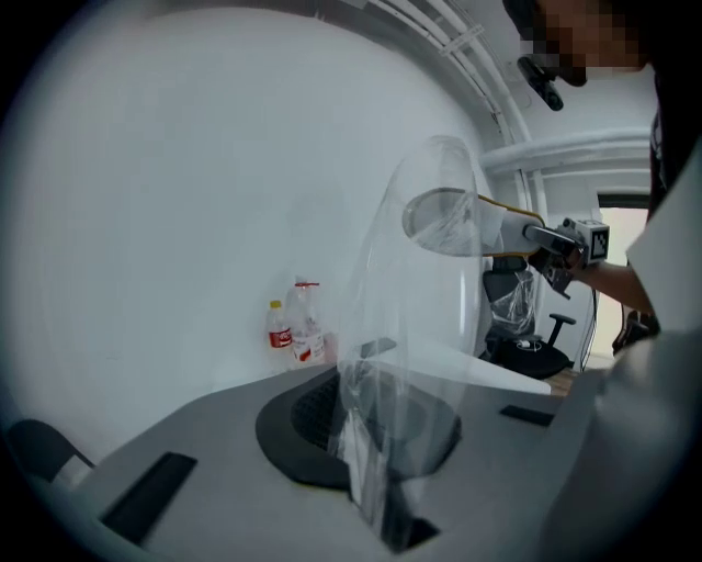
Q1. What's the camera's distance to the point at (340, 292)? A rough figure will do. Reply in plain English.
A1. The point at (340, 292) lies at roughly 57 centimetres from the camera.

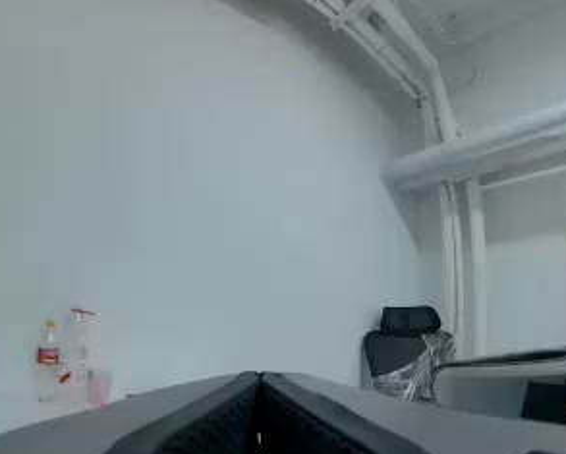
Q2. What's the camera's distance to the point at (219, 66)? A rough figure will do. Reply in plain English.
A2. The point at (219, 66) lies at roughly 131 centimetres from the camera.

